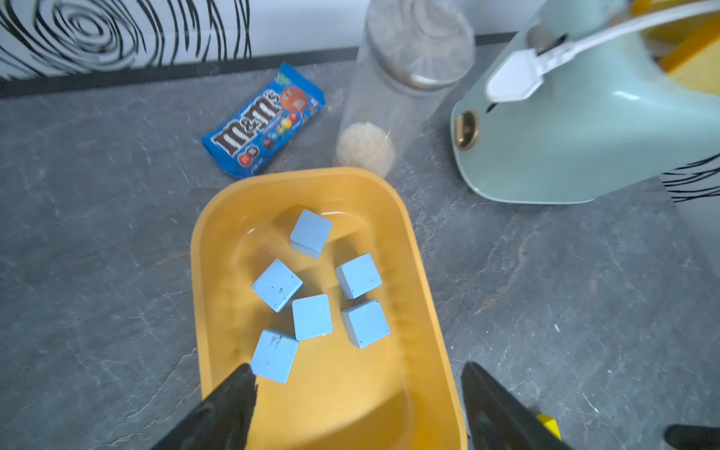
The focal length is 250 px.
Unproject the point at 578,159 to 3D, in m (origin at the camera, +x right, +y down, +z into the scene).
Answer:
(0.199, -0.057, 0.227)

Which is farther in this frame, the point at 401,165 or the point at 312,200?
the point at 401,165

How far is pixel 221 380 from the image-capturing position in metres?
0.166

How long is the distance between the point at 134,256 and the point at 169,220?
3.8 cm

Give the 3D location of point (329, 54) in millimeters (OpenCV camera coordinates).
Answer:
(-38, -214, 335)

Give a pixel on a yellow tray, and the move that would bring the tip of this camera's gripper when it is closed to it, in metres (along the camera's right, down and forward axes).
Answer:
(331, 173), offset (-0.022, -0.091, 0.111)

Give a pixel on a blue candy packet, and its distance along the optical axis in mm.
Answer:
(264,121), 264 mm

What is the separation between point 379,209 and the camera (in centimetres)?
23.7

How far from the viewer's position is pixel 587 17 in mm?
178

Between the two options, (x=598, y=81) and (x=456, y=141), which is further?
(x=456, y=141)

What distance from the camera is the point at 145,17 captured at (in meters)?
0.249

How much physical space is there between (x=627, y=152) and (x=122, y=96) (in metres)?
0.469

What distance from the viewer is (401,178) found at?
0.984 feet

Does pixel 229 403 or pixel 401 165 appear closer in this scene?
pixel 229 403

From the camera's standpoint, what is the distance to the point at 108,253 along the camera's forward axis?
0.211m

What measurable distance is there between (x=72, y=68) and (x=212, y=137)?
0.170 metres

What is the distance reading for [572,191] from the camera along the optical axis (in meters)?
0.290

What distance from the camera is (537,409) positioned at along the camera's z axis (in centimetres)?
26.9

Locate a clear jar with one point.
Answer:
[405, 78]

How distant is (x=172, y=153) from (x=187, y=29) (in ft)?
0.443
